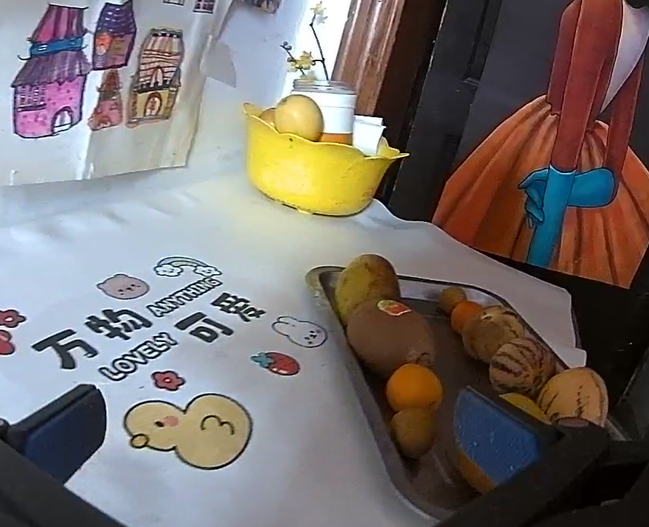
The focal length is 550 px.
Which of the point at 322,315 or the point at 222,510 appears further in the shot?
the point at 322,315

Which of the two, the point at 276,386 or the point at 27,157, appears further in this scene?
the point at 27,157

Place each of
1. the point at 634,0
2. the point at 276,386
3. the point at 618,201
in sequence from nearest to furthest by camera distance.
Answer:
the point at 276,386
the point at 634,0
the point at 618,201

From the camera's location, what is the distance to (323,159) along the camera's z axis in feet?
2.00

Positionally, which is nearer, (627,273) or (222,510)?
(222,510)

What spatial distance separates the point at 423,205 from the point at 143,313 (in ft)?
2.51

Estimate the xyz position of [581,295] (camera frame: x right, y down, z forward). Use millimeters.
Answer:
(606, 75, 1188)

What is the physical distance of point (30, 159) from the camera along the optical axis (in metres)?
0.39

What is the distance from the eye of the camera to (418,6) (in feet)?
2.68

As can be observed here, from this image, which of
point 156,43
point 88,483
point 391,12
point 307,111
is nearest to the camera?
point 88,483

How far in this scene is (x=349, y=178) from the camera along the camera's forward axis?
25.05 inches

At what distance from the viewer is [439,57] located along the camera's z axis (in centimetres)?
92.1

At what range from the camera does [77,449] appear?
0.362 ft

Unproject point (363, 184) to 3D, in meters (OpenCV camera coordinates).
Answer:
(0.048, -0.094, 0.650)

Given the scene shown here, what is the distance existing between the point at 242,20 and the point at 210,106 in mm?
114

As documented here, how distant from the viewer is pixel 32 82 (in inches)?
14.49

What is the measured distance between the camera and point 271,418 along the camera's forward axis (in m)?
0.29

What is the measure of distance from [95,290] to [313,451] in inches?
7.47

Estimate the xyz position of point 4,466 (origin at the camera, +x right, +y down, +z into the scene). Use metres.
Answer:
(-0.050, 0.032, 0.071)

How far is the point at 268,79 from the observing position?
72.5 cm

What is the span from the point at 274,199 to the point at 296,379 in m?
0.37

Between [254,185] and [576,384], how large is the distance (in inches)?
18.23

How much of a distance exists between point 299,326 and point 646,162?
105.4cm
